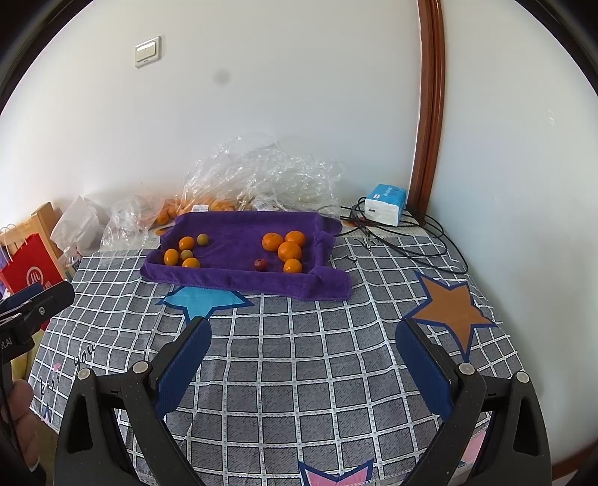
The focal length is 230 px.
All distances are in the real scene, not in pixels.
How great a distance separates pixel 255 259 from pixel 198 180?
315mm

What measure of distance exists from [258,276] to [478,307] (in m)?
0.393

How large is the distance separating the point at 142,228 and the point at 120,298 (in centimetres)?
20.2

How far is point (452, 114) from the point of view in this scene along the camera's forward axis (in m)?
0.429

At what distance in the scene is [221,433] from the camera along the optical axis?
0.615 feet

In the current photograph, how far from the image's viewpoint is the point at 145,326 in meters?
0.292

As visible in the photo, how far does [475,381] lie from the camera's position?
0.178ft

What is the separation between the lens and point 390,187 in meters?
0.599

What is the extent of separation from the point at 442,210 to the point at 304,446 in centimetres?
64.5

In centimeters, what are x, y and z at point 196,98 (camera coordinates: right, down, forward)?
(-28.7, -41.7, 46.2)

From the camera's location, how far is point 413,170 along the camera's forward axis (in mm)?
626

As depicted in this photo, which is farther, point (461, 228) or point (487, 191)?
point (461, 228)

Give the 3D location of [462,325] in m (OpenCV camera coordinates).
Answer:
(0.254, 0.112, 0.293)

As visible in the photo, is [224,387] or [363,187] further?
[363,187]

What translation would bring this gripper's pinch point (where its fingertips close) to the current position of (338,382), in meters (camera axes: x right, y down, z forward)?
(0.041, 0.116, 0.114)

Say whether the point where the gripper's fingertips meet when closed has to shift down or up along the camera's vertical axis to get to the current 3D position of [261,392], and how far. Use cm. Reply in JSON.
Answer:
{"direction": "down", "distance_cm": 12.5}

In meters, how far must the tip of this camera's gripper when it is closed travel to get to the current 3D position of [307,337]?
0.187

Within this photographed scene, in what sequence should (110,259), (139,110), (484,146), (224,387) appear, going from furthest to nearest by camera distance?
1. (139,110)
2. (110,259)
3. (484,146)
4. (224,387)

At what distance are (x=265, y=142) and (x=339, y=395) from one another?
0.586 m

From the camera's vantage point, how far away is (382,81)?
1.553 feet

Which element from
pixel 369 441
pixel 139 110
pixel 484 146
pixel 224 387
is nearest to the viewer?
pixel 369 441

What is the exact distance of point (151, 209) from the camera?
1.647 feet

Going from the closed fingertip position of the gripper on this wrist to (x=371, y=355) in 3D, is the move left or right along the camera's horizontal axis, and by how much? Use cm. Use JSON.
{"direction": "right", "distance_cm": 8.6}

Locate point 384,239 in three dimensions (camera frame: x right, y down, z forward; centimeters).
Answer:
(18.0, -3.5, 49.0)

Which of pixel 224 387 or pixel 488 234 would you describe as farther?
pixel 488 234

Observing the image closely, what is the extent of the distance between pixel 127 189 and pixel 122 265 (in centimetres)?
34.4

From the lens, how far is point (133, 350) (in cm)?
25.3
